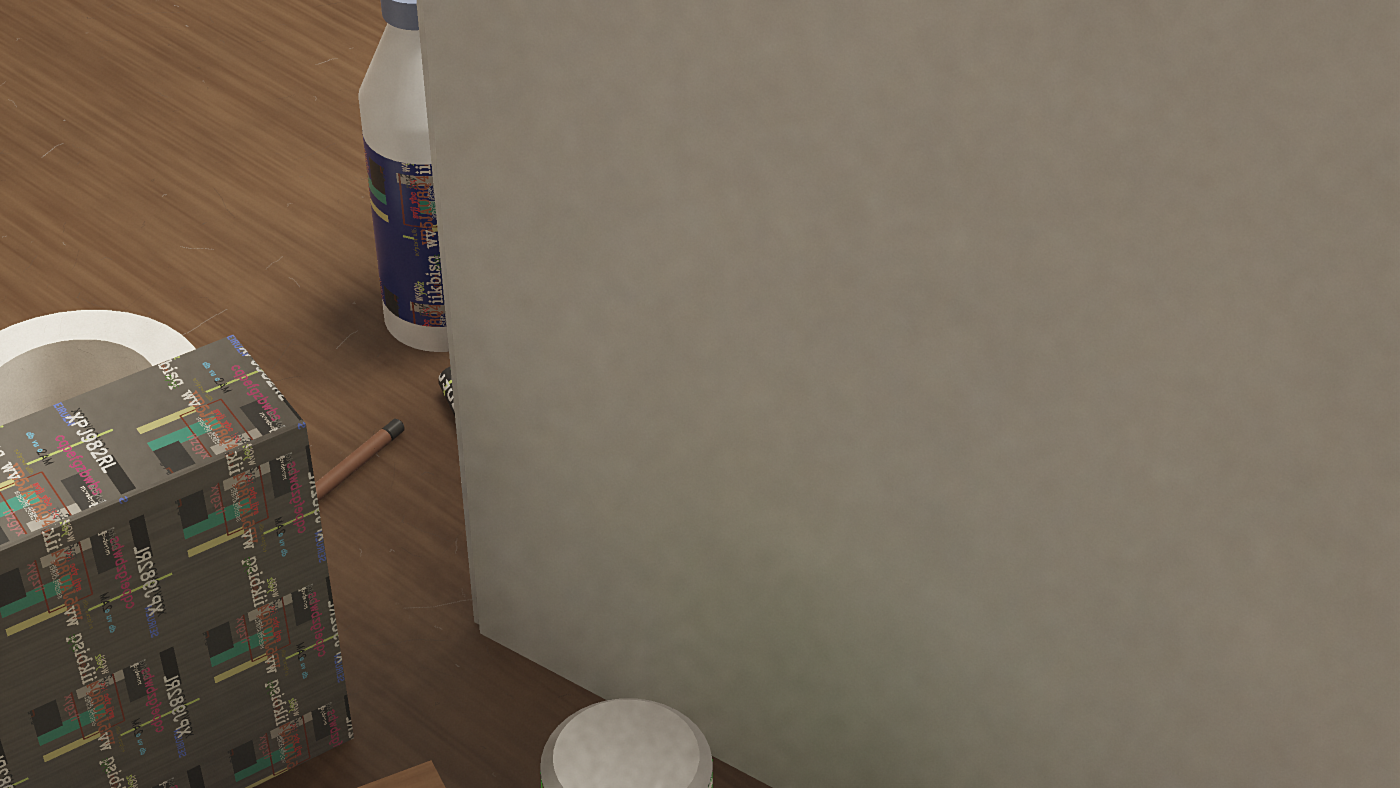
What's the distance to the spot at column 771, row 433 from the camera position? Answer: roughly 738 mm
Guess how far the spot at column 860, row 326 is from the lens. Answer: roughly 686 mm
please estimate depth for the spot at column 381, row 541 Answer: roughly 952 mm
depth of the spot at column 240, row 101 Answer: roughly 1196 mm
